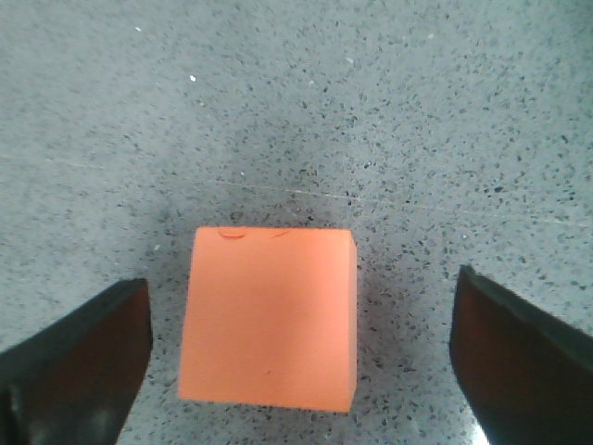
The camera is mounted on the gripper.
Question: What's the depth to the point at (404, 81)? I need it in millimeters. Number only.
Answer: 242

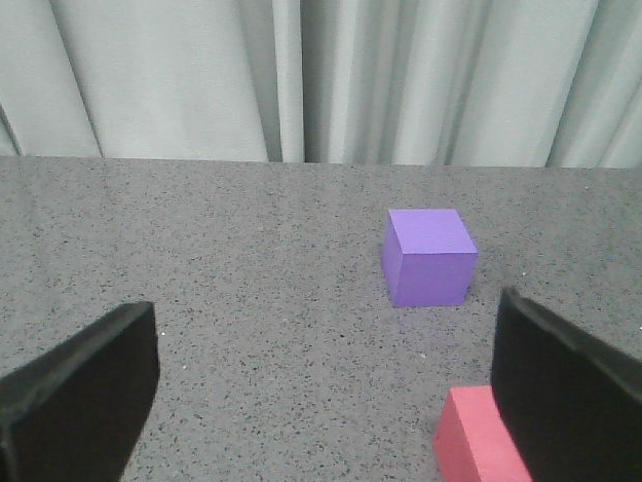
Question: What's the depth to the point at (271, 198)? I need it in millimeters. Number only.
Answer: 549

